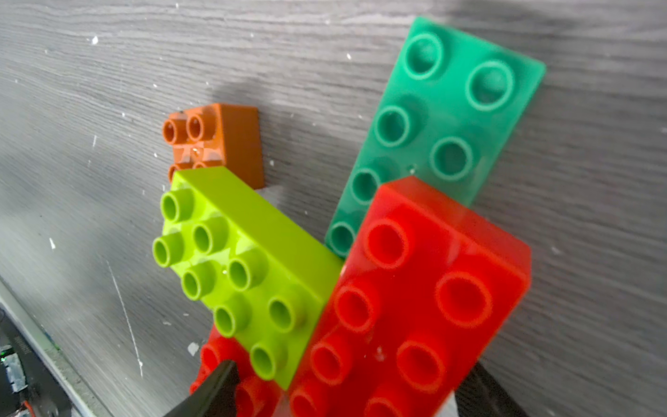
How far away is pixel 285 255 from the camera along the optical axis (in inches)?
3.39

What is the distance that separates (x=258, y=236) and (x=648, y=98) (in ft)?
0.33

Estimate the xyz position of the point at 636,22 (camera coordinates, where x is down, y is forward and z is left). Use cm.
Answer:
(-3.9, 6.4, -6.8)

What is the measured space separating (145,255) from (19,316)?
0.30 m

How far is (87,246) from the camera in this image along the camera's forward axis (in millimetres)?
254

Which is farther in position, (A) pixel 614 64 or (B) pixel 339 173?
(B) pixel 339 173

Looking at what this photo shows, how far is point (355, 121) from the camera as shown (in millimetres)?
108

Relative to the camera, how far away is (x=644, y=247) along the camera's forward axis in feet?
0.23

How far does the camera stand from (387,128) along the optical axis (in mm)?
77

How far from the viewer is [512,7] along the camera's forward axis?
7.7cm

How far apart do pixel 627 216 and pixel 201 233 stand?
0.11 metres

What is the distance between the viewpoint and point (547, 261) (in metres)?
0.08

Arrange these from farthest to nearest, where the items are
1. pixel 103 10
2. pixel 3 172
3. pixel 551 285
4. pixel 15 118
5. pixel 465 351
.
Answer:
1. pixel 3 172
2. pixel 15 118
3. pixel 103 10
4. pixel 551 285
5. pixel 465 351

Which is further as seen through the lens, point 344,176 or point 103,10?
point 103,10

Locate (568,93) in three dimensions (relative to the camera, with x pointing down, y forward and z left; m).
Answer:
(-0.027, 0.074, -0.059)

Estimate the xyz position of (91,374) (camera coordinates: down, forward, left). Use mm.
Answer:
(133, 294, 207)

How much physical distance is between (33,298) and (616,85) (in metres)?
0.48

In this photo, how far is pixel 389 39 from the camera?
0.10 meters

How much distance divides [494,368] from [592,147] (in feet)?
0.22

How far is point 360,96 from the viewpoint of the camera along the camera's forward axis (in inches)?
4.14

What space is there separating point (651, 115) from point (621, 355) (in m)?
0.06

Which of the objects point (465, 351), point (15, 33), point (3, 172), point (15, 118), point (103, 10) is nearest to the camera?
point (465, 351)

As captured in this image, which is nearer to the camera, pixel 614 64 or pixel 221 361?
pixel 614 64
